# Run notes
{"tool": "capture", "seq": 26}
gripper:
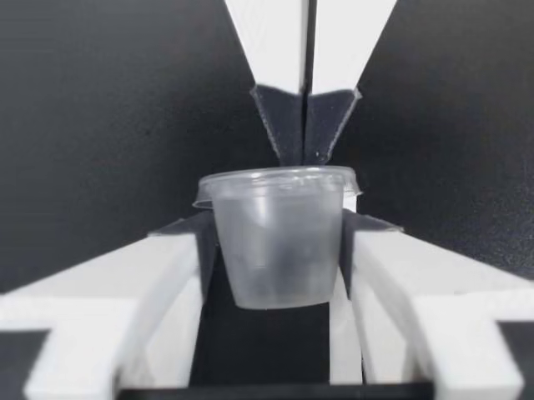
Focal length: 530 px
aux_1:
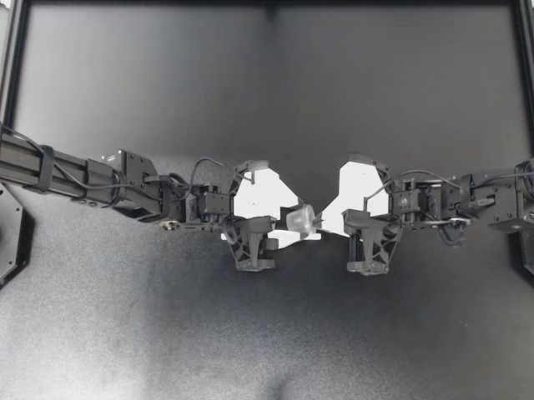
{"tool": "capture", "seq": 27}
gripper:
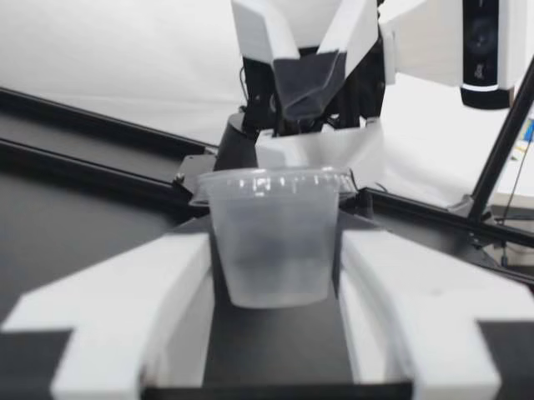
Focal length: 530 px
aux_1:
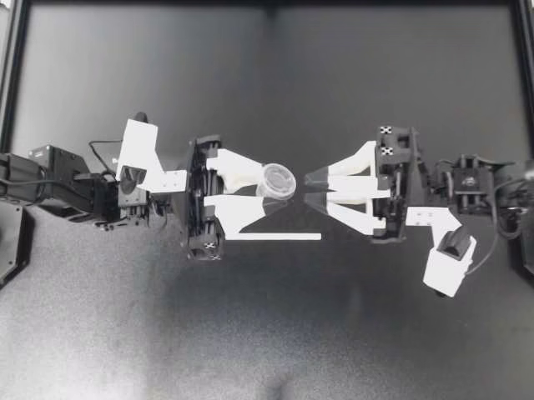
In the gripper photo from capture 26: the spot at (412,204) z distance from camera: 0.157 m
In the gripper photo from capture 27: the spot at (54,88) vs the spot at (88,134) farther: The spot at (54,88)
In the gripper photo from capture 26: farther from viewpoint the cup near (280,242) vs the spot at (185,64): The spot at (185,64)
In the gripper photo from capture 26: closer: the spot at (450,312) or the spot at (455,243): The spot at (450,312)
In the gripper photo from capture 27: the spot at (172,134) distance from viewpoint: 0.721 m
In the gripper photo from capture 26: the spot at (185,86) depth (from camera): 0.174 m
